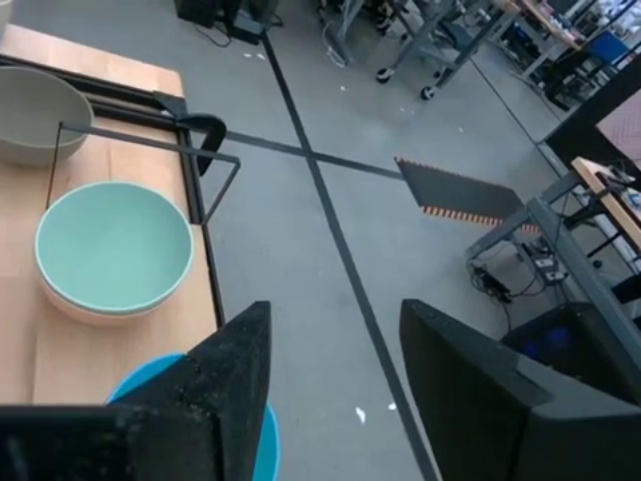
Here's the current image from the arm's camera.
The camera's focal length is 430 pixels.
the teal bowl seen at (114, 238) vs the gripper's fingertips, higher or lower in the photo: higher
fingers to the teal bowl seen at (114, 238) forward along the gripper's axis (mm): 354
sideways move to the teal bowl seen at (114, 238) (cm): left 21.0
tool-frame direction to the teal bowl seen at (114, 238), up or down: down
